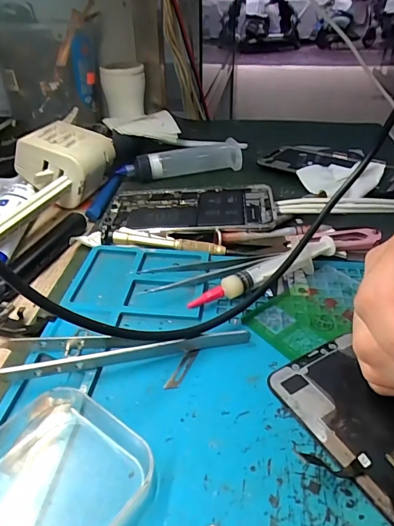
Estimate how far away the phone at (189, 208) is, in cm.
34.1
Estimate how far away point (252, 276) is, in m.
0.258
